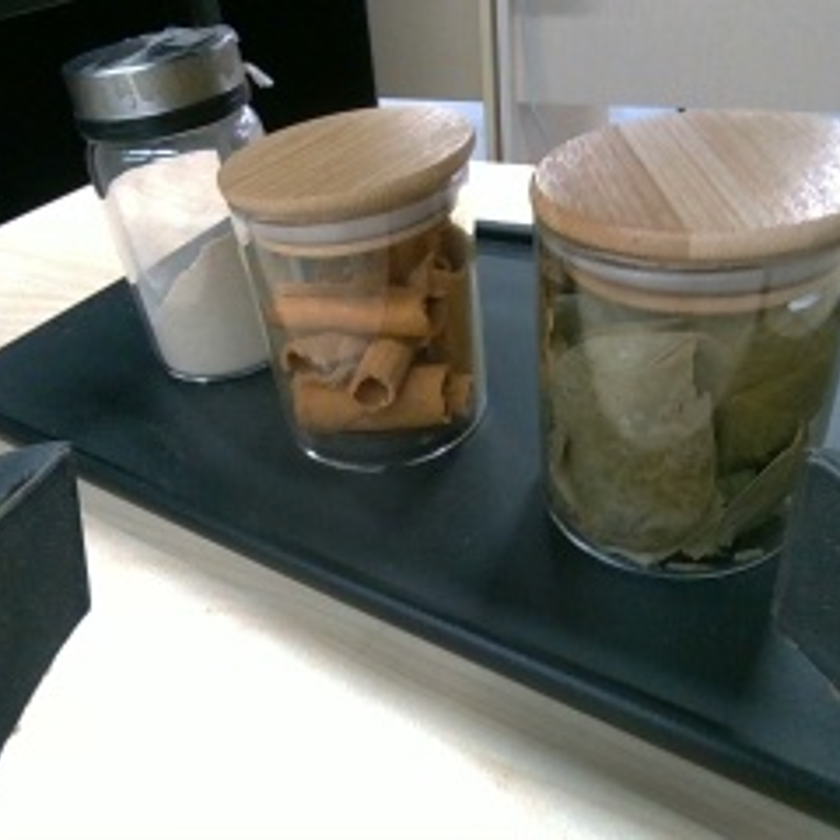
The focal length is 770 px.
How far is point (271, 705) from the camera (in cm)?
17.3
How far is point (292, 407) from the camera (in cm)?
22.3
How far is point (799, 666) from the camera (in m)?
0.153
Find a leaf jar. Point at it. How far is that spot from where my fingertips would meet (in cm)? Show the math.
Where the fingertips would meet: at (416, 466), depth ≈ 11.2 cm
Leaf jar: at (698, 362), depth ≈ 14.7 cm
Ahead = object depth - fingertip depth = 14.7 - 11.2 = 3.5 cm
Right of the fingertips ≈ 5.7 cm
Down from the fingertips ≈ -1.8 cm
Straight-line distance = √(ahead² + right² + down²) = √(3.5² + 5.7² + (-1.8)²) = 6.9 cm
